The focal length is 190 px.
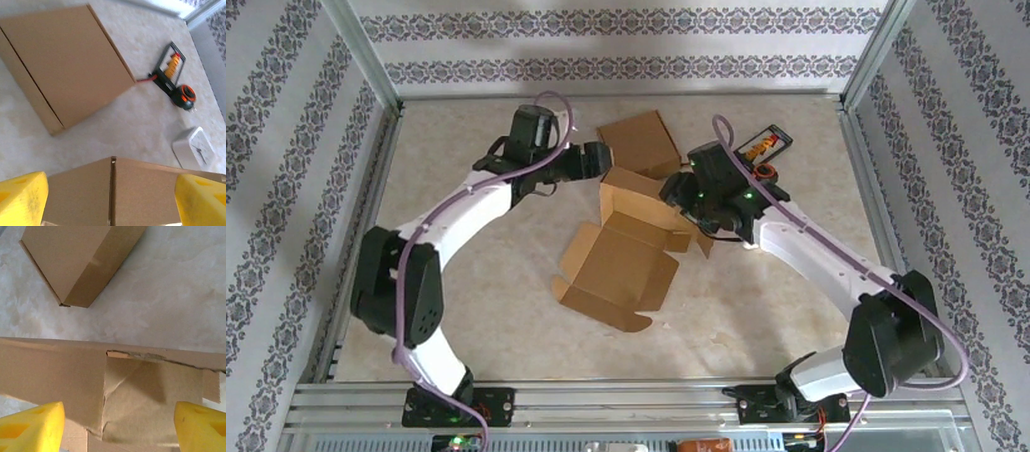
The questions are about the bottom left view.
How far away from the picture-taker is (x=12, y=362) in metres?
0.15

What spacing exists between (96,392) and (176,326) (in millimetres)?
154

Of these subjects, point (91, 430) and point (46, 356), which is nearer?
point (91, 430)

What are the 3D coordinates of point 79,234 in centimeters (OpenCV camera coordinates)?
(-4.2, -13.1, 23.2)

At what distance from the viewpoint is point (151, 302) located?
0.24 metres

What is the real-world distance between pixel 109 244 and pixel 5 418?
0.682 ft

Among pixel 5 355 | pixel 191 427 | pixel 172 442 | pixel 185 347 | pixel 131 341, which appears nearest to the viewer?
pixel 191 427

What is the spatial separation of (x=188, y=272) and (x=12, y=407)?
47.1 centimetres

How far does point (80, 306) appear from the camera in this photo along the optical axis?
0.938 feet

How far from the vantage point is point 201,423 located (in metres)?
0.07

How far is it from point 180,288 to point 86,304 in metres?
0.14

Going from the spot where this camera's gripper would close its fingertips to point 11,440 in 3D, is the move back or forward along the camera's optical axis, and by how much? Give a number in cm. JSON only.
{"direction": "back", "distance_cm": 3.3}

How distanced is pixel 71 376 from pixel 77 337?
20.3cm

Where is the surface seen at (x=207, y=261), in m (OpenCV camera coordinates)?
(0.105, -0.086, 0.201)

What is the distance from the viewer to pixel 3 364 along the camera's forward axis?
0.16 metres

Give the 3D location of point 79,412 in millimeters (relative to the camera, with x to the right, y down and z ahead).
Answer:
(-20, 44, 109)

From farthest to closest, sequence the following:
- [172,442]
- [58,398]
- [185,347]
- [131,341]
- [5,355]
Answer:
[131,341]
[185,347]
[5,355]
[58,398]
[172,442]

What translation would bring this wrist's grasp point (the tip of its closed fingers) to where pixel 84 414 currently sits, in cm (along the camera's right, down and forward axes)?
(-1.9, 0.7, 1.4)

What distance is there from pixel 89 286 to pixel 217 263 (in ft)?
0.52

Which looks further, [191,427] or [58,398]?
[58,398]

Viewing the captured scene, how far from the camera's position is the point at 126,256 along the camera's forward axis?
0.26 meters

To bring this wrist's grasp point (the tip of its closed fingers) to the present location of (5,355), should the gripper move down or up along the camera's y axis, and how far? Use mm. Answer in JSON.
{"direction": "up", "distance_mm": 23}

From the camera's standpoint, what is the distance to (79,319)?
31.1 cm

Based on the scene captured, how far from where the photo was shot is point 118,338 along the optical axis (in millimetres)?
271

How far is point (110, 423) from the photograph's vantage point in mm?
97

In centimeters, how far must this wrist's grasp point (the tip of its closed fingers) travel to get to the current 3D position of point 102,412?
1.1

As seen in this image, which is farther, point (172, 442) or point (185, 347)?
point (185, 347)
